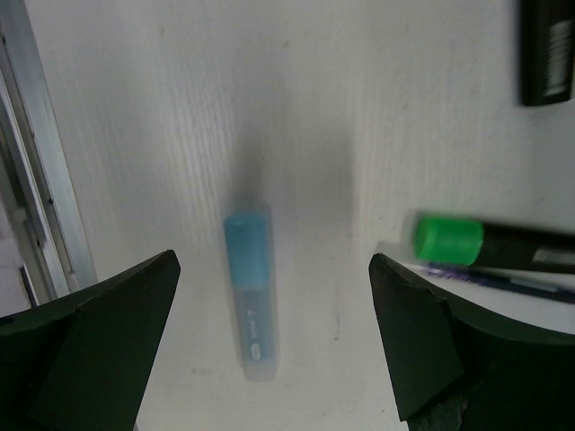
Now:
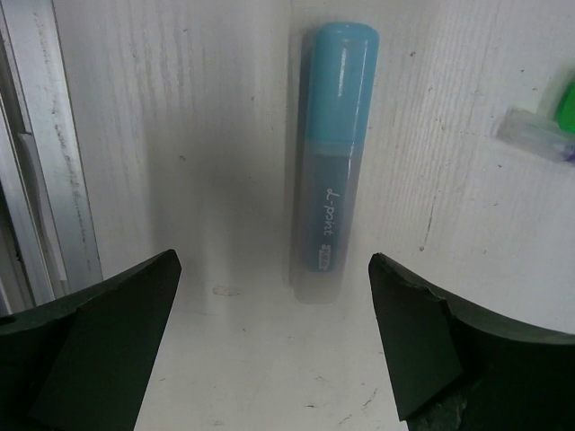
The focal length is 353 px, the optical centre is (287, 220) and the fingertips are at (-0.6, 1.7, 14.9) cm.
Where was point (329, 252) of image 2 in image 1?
[258, 348]
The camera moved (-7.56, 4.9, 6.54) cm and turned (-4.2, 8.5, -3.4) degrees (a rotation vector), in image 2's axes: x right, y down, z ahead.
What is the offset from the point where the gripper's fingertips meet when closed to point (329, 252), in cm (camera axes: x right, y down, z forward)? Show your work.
Match in image 1: (258, 348)
Lens distortion: small
Without the rotation = (258, 348) rotated by (4.2, -8.5, 3.4) degrees = (199, 319)
Parallax in x = 199 − 329 = -130 px
Pixels from centre = 199 − 287 = -88 px
Depth = (focal length × move right − pixels from centre × move ahead) ÷ parallax = (353 × (-7.56) − (-88) × 6.54) ÷ (-130) = (-2668.68 − (-575.52)) ÷ (-130) = -2093.16 ÷ (-130) = 16.1 cm
Right of the camera = (x − centre x) × depth ÷ focal length = (329 − 287) × 16.1 ÷ 353 = 1.9 cm
Down from the camera = (y − centre y) × depth ÷ focal length = (252 − 220) × 16.1 ÷ 353 = 1.5 cm
Offset = (right, down, depth) − fingertips = (1.9, 1.5, 16.1) − (-0.6, 1.7, 14.9) = (2.5, -0.2, 1.2) cm
Would the fingertips close on that exact spot? maybe
